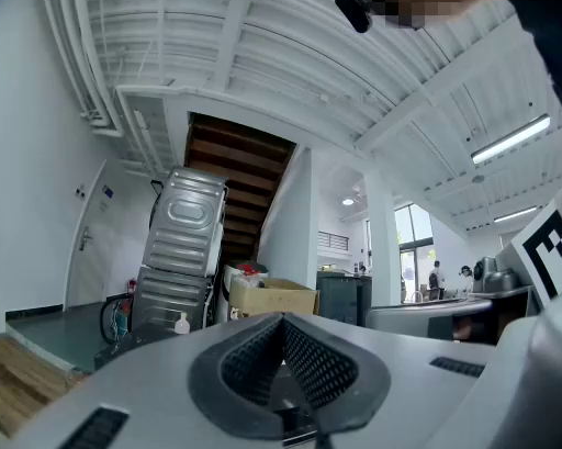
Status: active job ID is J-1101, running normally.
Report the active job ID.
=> J-1101
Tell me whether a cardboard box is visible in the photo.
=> Yes, there is one.
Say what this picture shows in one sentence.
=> It shows a fisheye view of a white-walled interior with a brown staircase, stacked grey cases and a dark mesh-textured piece in the foreground.
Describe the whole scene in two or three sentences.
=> A wide-angle view looks across a bright indoor space with white walls and a white ceiling crossed by beams and pipes. Two stacked grey ribbed cases and a cardboard box sit near the underside of a brown staircase, and people stand near tall windows in the background. A grey surface with a dark, mesh-textured piece fills the foreground.
How far back from the lens is the surface at (419, 261) in m?
=> Depth: 3.63 m.
Is the surface at (182, 131) located more distant from the camera compared to the surface at (194, 211)?
=> Yes.
The surface at (149, 259) and the surface at (236, 324): which of them is farther from the lens?
=> I think the surface at (149, 259).
I need to know which of the point located at (182, 324) and the surface at (364, 134) is farther from the camera.
=> The surface at (364, 134), I'd say.
